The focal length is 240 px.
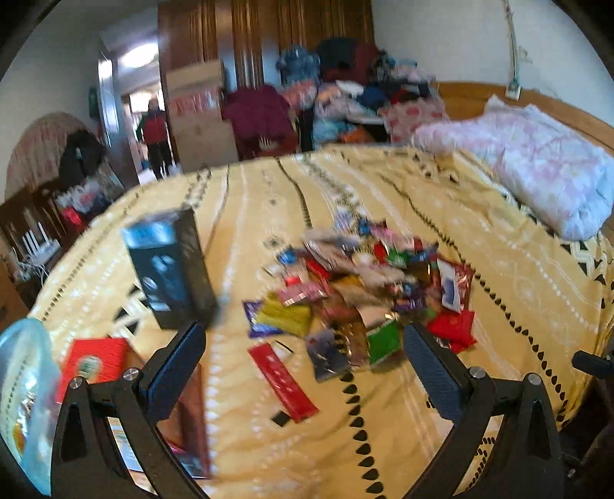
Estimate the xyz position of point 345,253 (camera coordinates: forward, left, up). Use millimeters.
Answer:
(504, -87, 7)

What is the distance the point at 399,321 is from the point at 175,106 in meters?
1.822

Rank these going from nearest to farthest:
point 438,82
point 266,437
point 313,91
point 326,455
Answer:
1. point 326,455
2. point 266,437
3. point 438,82
4. point 313,91

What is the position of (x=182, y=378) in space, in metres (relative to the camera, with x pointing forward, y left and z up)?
(0.078, 0.050, -0.050)

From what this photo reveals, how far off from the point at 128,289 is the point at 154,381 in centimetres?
50.2

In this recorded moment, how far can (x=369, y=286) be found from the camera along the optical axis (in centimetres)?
38.9

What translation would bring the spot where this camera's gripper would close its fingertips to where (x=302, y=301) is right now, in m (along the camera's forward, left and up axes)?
(0.236, 0.004, -0.036)

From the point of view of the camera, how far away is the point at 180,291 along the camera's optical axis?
31.4cm

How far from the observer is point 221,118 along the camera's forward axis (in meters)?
1.363

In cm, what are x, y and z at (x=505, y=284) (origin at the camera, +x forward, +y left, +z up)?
(35.5, -41.4, -5.8)

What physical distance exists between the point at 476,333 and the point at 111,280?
0.783 meters

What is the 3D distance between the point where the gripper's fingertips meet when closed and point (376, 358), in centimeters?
20.0

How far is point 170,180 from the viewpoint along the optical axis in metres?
1.064

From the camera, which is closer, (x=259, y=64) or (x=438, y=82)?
(x=438, y=82)

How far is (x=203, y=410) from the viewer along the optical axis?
0.239 m

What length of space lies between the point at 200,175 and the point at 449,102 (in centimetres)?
149.4

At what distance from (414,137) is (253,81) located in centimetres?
148.4

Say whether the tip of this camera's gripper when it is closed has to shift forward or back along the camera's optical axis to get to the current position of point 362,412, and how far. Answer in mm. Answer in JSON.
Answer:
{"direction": "forward", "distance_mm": 106}

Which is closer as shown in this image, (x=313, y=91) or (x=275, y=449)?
(x=275, y=449)

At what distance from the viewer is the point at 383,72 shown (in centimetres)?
117.6

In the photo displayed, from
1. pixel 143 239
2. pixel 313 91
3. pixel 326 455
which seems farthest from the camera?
pixel 313 91

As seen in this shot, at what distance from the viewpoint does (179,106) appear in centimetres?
124.7

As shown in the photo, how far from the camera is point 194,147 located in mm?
1393

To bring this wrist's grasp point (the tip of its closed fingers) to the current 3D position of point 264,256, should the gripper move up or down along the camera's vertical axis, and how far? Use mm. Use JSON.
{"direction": "up", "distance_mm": 35}

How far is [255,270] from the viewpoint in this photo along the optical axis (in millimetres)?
468

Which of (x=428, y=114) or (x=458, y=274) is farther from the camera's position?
(x=428, y=114)

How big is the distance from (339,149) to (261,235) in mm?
873
